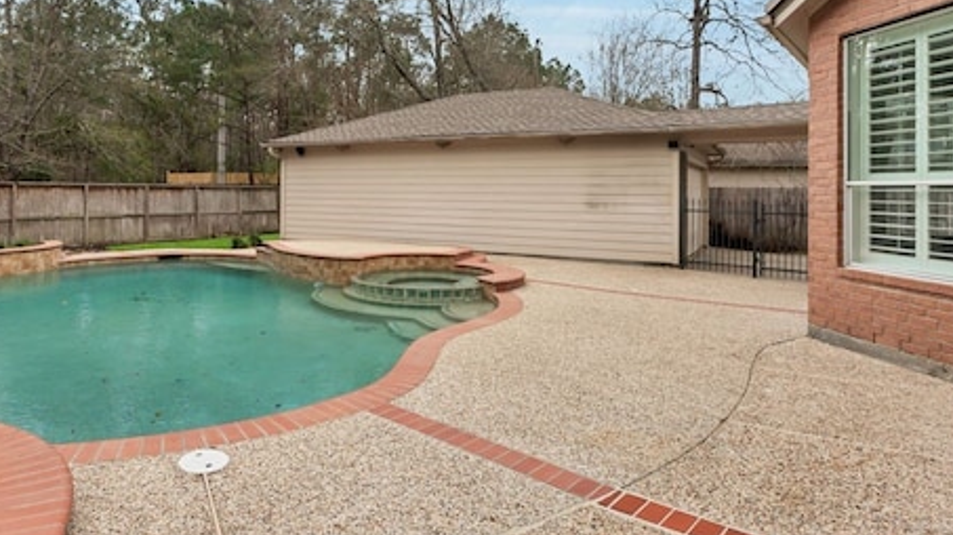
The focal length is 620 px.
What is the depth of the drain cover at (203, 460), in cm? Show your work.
Opposite edges: (176, 464), (230, 460)
Real size ≈ 28.7 cm
Size in pixels = sqrt((230 - 176)^2 + (464 - 460)^2) = 54 px
Depth = focal length * real size / size in pixels = 620 * 28.7 / 54 = 329.5 cm
